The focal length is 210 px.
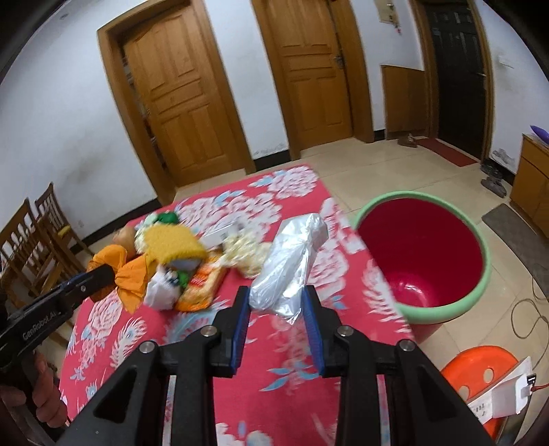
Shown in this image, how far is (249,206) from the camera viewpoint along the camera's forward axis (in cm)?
40.1

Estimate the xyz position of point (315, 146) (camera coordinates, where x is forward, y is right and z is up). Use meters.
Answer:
(2.114, 0.434, 0.997)

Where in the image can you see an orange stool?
(480,371)

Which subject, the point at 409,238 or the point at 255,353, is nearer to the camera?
the point at 255,353

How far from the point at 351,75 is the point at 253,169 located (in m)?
1.494

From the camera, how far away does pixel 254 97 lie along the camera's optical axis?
1477mm

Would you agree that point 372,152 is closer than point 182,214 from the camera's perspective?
No

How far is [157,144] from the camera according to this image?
1.816m

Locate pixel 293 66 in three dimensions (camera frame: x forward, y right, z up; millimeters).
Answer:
(1517, 178, 1649)

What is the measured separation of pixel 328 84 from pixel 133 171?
6.969 ft

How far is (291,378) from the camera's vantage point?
164mm

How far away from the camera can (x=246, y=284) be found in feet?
0.858

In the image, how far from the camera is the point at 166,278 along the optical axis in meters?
0.240

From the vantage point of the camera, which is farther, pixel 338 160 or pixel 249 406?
pixel 338 160

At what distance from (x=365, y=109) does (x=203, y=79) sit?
1618 mm

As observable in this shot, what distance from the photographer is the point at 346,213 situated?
118.2cm

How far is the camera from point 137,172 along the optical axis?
5.200 ft

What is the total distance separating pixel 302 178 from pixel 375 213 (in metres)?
0.174

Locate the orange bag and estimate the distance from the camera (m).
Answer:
(130, 278), 0.152 m

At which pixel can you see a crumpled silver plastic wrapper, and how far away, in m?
(292, 264), 0.122 m
